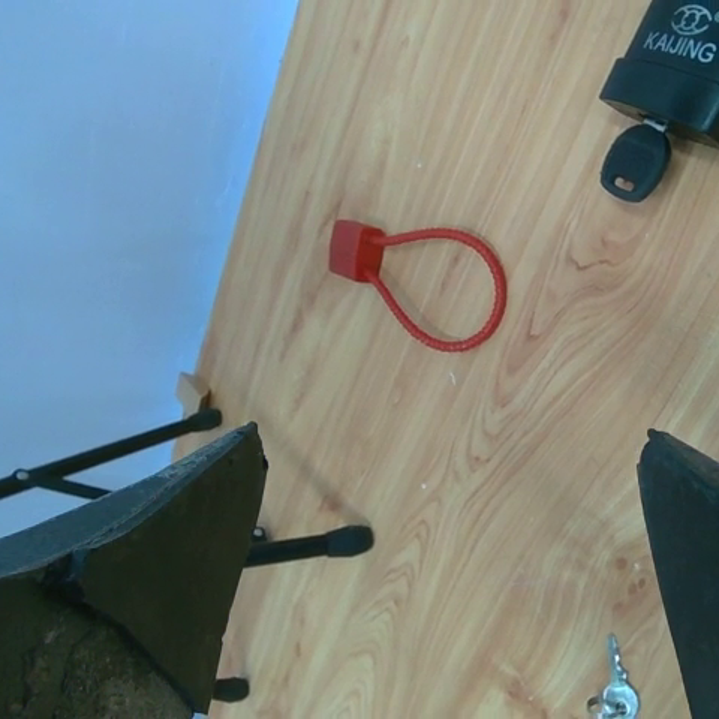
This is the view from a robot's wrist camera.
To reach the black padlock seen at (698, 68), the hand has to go right.
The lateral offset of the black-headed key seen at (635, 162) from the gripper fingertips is 0.069 m to the right.
